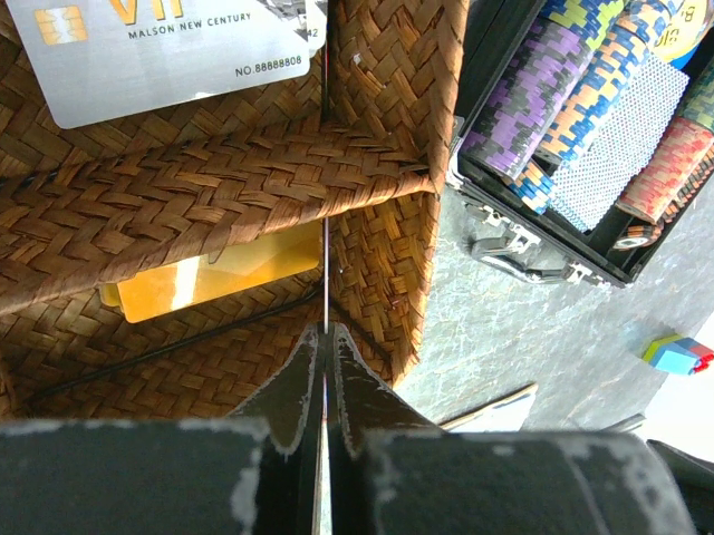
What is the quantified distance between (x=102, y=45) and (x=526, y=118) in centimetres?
17.7

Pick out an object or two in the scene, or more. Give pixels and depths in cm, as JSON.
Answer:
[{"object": "silver card", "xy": [164, 56], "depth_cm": 14.3}, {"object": "thin credit card", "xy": [237, 268], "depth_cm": 19.6}, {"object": "gold card", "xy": [209, 273], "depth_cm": 19.0}]

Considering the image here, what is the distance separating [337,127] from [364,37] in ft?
0.128

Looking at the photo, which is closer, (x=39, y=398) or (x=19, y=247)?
(x=19, y=247)

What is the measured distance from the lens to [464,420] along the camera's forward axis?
17.81 inches

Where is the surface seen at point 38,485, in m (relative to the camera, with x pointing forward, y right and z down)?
(0.030, -0.020, 0.014)

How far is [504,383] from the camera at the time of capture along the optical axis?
0.477 meters

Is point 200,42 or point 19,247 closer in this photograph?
point 19,247

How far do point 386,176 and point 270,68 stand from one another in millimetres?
55

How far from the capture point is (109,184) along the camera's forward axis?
0.154 meters

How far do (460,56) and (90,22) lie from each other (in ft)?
0.340

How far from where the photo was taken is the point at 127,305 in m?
0.176

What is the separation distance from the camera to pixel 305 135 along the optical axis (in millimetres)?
192

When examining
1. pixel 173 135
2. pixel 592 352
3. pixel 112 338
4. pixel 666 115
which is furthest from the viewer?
pixel 592 352

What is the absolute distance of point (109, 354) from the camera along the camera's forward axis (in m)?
0.210

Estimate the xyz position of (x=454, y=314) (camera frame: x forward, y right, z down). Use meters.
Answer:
(0.362, 0.072, 0.035)

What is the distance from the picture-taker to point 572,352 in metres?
0.540

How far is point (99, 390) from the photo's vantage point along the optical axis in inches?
8.02
